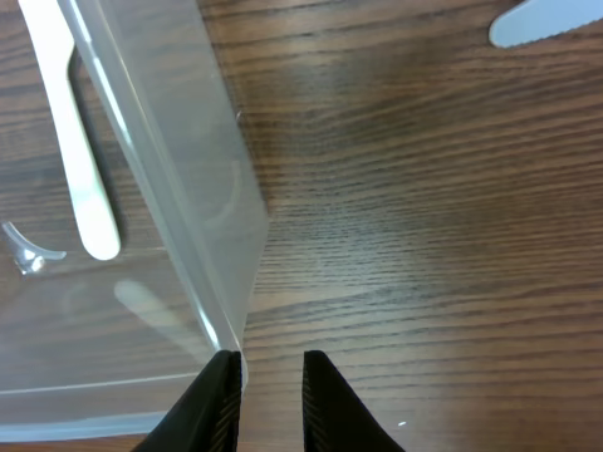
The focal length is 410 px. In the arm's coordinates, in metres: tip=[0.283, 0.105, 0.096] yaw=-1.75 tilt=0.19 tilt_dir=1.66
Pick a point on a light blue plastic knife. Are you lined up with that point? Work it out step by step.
Light blue plastic knife: at (539, 19)
Spot straight below the gripper: (307, 195)
Gap right in the image ≈ 0.076 m
Gap up in the image ≈ 0.074 m
Image right, in the arm's axes = (cos(yaw), sin(yaw)) = (cos(-1.75), sin(-1.75)) = (-0.178, -0.984)
Image up, in the arm's axes = (-sin(yaw), cos(yaw)) = (0.984, -0.178)
Move = gap right × image right + gap up × image up = 0.076 × (-0.178, -0.984) + 0.074 × (0.984, -0.178) = (0.059, -0.088) m
New position = tip + move = (0.283, 0.105) + (0.059, -0.088) = (0.342, 0.017) m
Length of the move = √(0.059² + (-0.088)²) = 0.106 m
Lined up (within 0.02 m)? 0.106 ≥ 0.02, so no
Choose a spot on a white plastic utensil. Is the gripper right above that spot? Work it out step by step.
White plastic utensil: at (54, 42)
Spot straight below the gripper: (307, 195)
Gap right in the image ≈ -0.111 m
Gap up in the image ≈ 0.063 m
Image right, in the arm's axes = (cos(yaw), sin(yaw)) = (cos(-1.75), sin(-1.75)) = (-0.178, -0.984)
Image up, in the arm's axes = (-sin(yaw), cos(yaw)) = (0.984, -0.178)
Move = gap right × image right + gap up × image up = -0.111 × (-0.178, -0.984) + 0.063 × (0.984, -0.178) = (0.082, 0.098) m
New position = tip + move = (0.283, 0.105) + (0.082, 0.098) = (0.365, 0.203) m
Length of the move = √(0.082² + 0.098²) = 0.128 m
Lined up (within 0.02 m)? 0.128 ≥ 0.02, so no
